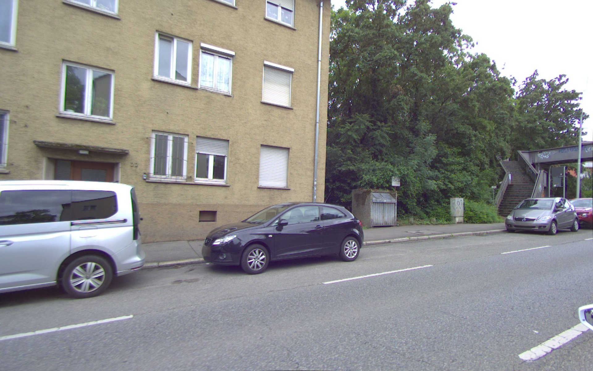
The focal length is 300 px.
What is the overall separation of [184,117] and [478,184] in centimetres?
1776

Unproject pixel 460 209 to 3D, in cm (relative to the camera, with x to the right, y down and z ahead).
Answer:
(901, 116, 1696)

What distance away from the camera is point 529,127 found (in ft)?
118

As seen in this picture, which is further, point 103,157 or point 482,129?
point 482,129

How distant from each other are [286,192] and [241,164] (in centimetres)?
197

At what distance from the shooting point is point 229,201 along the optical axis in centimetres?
1008

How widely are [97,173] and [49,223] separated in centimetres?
457

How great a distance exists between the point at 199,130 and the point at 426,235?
8.94 m

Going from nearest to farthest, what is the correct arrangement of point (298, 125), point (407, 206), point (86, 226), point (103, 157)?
point (86, 226) → point (103, 157) → point (298, 125) → point (407, 206)

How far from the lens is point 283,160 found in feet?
36.8

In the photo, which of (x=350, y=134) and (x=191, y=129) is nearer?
(x=191, y=129)

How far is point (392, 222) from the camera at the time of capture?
14524mm

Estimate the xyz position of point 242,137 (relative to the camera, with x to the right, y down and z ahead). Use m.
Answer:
(-1.92, -1.63, 10.29)

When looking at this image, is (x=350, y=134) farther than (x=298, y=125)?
Yes

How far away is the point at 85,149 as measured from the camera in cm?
791

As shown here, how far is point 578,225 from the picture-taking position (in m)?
15.8

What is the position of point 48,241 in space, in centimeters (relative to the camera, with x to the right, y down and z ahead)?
(-366, 76, 446)

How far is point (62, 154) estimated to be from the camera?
7.82 meters

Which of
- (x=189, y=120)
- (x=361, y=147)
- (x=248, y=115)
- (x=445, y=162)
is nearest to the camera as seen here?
(x=189, y=120)

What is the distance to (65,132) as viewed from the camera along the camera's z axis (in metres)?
7.85

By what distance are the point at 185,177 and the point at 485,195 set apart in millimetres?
21168

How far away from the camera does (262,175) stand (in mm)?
10808

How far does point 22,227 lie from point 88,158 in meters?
4.35
